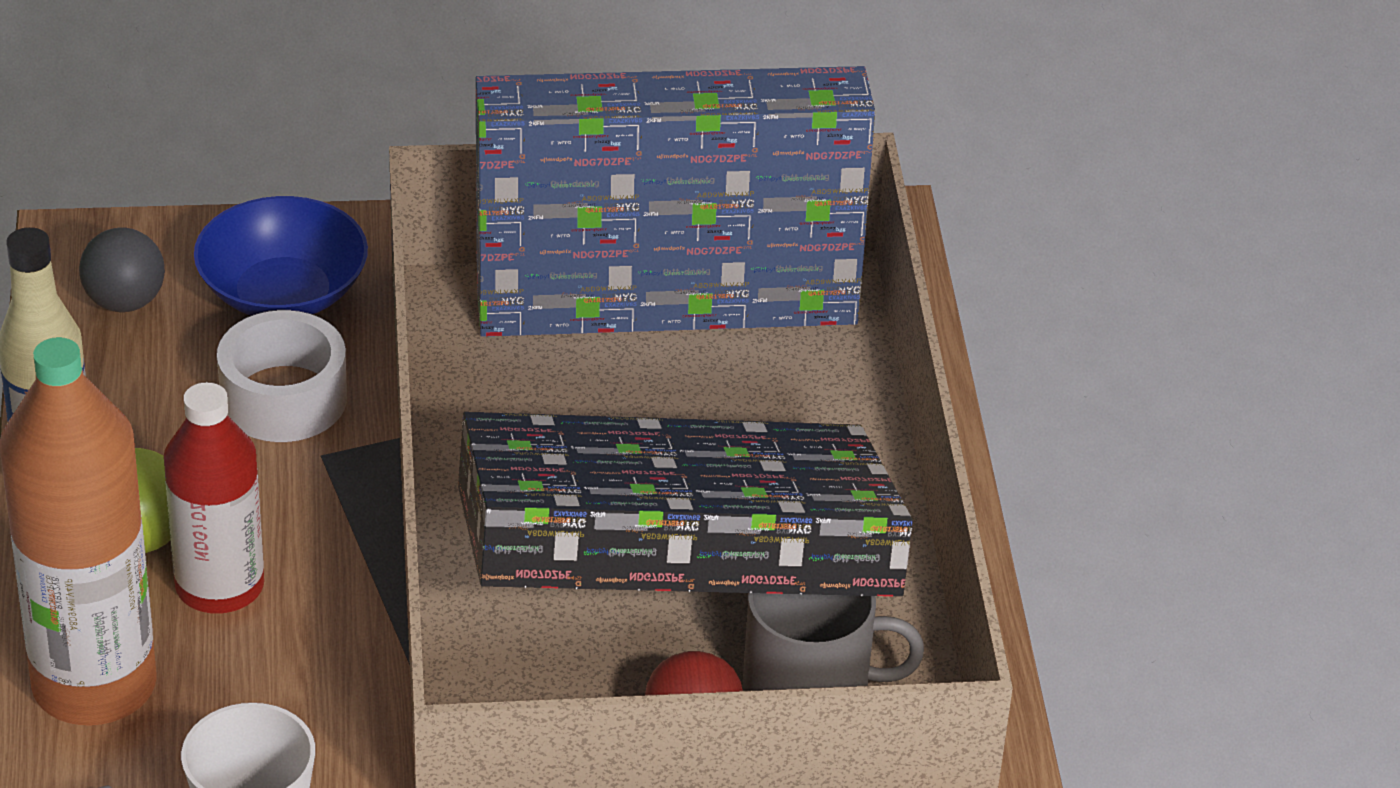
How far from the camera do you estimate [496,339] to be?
2762 millimetres

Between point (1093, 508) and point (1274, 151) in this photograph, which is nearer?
point (1093, 508)

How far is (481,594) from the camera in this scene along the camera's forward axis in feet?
8.384

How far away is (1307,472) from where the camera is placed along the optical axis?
3.724 m

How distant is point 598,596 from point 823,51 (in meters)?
1.786

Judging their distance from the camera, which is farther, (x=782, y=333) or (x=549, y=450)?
(x=782, y=333)

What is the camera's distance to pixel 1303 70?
4.248 m

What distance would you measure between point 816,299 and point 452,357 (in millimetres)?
291

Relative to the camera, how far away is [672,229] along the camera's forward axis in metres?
2.709

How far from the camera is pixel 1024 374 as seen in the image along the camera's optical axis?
3821 mm

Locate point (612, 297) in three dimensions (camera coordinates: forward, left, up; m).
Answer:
(2.747, 0.069, 0.076)

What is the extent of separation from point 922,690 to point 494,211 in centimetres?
56.8

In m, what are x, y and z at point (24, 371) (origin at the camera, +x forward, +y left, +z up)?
(2.522, 0.486, 0.016)

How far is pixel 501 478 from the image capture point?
2.396 metres

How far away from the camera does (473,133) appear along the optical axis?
409.5 centimetres

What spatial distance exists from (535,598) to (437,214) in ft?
1.268

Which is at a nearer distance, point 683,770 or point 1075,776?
point 683,770
